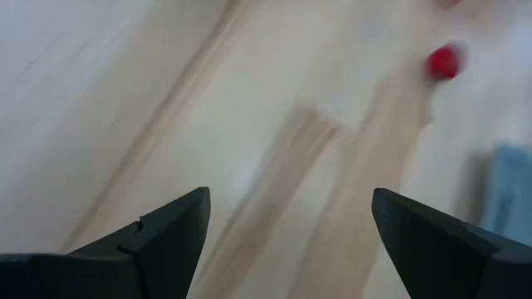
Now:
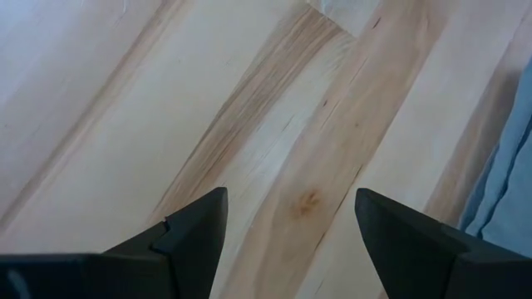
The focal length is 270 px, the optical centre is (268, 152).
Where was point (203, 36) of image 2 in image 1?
[209, 143]
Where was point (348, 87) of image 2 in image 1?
[352, 182]
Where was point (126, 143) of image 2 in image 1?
hidden
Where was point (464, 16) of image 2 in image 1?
[439, 106]
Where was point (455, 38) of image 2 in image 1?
[434, 127]
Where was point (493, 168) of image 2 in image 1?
hidden
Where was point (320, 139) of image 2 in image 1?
[330, 237]
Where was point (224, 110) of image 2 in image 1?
[234, 220]
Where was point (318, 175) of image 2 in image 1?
[331, 275]
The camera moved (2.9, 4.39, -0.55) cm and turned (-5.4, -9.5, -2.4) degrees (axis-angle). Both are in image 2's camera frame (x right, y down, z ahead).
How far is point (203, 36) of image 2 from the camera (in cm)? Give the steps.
In image 1: (209, 143)
Lens distortion: small
Without the rotation = (209, 143) rotated by (5.4, 9.5, 2.4) degrees = (255, 116)
Parallax in y = 116 − 36 = 80 px
Pixels from centre = 116 − 152 = -36 px
Depth = (focal length × move down − pixels from centre × move ahead) / parallax = (270 × 4.39 − (-36) × (-0.55)) / 80 = (1185.3 − 19.8) / 80 = 1165.5 / 80 = 14.6 cm
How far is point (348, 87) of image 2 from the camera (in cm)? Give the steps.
In image 1: (352, 182)
Lens distortion: small
Without the rotation = (352, 182) rotated by (5.4, 9.5, 2.4) degrees = (403, 162)
Parallax in y = 162 − 87 = 75 px
Pixels from centre = 162 − 152 = 10 px
Depth = (focal length × move down − pixels from centre × move ahead) / parallax = (270 × 4.39 − 10 × (-0.55)) / 75 = (1185.3 − (-5.5)) / 75 = 1190.8 / 75 = 15.9 cm
